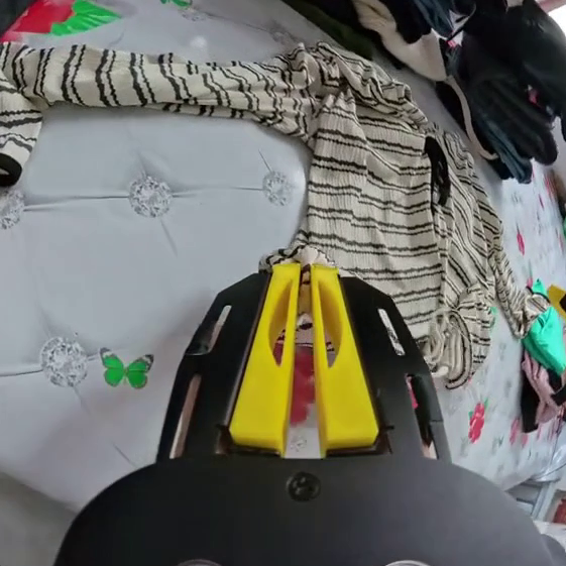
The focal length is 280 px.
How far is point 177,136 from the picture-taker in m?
0.227

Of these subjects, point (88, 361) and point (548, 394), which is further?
point (548, 394)

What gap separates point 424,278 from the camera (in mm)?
354

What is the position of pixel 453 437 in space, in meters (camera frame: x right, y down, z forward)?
(0.280, 0.265, 0.385)

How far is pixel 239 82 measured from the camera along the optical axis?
0.233 meters

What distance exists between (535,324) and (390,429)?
2.938 feet

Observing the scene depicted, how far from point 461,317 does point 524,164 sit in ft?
1.770

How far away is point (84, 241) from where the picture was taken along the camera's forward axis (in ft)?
0.610

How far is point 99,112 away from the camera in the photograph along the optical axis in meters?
0.191

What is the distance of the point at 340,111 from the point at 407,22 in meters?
0.293

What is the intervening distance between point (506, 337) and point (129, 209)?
751mm

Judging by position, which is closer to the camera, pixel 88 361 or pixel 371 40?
pixel 88 361

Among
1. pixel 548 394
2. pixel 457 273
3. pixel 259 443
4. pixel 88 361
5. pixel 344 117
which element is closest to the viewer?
pixel 259 443

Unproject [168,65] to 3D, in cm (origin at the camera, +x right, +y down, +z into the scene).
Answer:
(-10.8, -19.3, 20.0)

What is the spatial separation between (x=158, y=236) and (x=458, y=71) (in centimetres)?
73.8

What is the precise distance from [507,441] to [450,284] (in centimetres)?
56.3

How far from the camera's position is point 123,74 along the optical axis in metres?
0.172

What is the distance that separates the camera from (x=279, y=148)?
0.280m

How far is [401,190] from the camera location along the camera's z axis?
0.345 m

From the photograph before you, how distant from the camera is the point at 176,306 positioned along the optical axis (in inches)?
8.57

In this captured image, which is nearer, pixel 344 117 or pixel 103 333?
pixel 103 333

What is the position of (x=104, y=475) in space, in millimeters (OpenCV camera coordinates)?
(-141, 149, 167)

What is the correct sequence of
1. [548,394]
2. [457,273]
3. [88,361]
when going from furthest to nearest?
[548,394] > [457,273] > [88,361]
